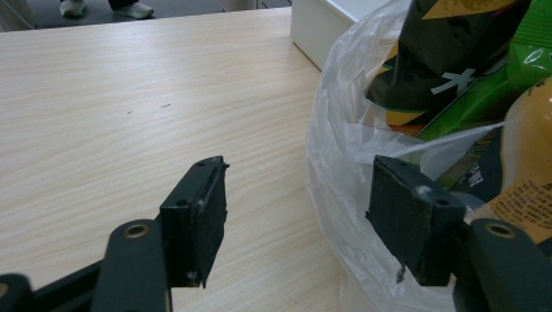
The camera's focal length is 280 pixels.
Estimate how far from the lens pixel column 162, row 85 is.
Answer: The range from the camera to pixel column 162, row 85 is 29.4 cm.
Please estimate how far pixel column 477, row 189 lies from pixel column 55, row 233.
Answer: The direct distance between pixel column 477, row 189 and pixel column 55, row 233 works out to 23.8 cm.
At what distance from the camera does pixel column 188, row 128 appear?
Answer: The range from the camera to pixel column 188, row 128 is 25.5 cm.
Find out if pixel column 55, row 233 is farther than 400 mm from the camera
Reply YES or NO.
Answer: NO
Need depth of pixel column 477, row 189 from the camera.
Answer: In this image, the depth of pixel column 477, row 189 is roughly 12.5 cm.
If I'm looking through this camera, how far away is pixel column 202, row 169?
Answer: The camera is separated from pixel column 202, row 169 by 8.8 cm.
